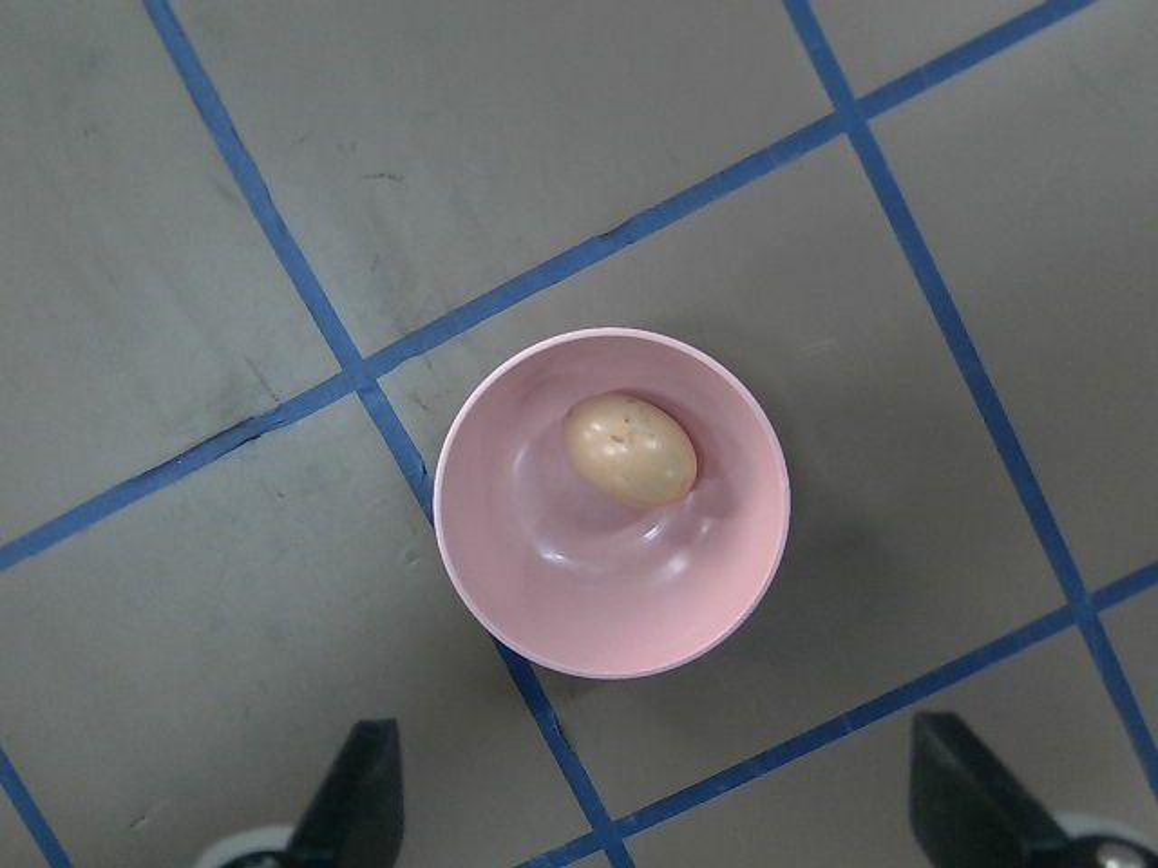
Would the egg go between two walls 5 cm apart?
yes

